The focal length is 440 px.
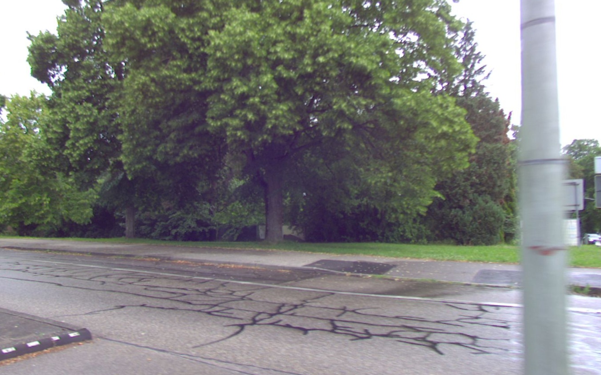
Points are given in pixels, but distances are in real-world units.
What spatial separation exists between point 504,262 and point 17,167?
31480 mm

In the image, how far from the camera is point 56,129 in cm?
2010

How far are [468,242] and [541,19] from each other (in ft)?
81.6

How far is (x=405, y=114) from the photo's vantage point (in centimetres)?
1417

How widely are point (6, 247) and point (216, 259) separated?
13510mm

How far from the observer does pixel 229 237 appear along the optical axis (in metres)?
32.3

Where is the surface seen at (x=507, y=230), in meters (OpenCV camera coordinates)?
(12.12, 2.53, 27.78)

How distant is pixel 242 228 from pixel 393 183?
1637 centimetres

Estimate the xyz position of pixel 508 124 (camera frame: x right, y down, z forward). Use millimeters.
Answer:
(12526, -3709, 29059)

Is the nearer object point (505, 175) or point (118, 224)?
point (505, 175)

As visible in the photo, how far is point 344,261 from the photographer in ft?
45.9

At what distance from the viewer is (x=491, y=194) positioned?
26.1 m

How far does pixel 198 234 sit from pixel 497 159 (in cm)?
2060

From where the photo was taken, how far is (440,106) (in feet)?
43.2

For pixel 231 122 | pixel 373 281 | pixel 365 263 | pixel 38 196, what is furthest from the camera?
pixel 38 196

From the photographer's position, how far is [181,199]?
2314 centimetres

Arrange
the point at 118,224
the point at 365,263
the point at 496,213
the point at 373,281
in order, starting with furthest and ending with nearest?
the point at 118,224 → the point at 496,213 → the point at 365,263 → the point at 373,281

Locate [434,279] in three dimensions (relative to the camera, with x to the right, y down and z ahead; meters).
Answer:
(3.26, 2.23, 11.29)

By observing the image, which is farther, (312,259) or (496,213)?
(496,213)

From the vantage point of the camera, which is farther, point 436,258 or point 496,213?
point 496,213

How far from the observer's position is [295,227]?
3010cm

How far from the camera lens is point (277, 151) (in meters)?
18.3

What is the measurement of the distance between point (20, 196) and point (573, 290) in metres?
32.3
